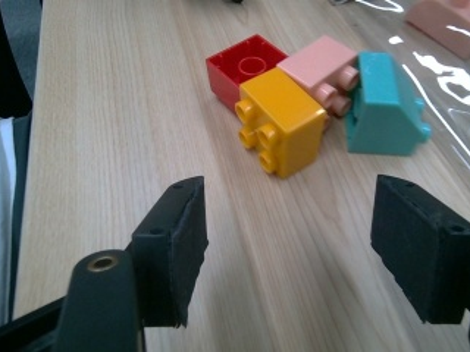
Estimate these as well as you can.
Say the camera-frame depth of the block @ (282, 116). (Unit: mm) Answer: 117 millimetres
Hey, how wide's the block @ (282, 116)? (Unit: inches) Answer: 1.7 inches
